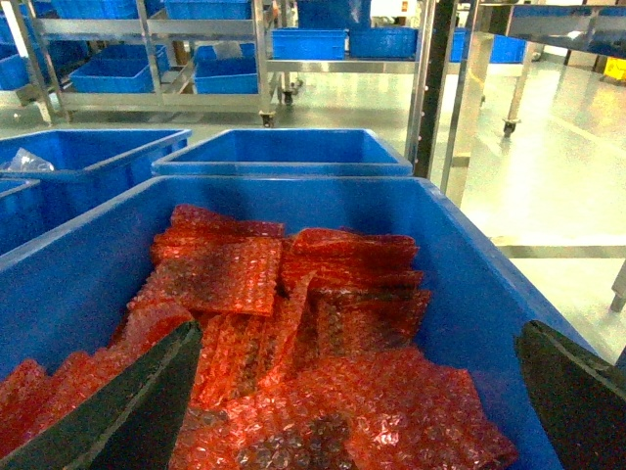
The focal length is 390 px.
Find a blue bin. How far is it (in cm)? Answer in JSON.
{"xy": [327, 151], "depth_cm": 95.7}
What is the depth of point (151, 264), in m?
0.45
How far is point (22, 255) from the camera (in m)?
0.27
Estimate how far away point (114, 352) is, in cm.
28.2
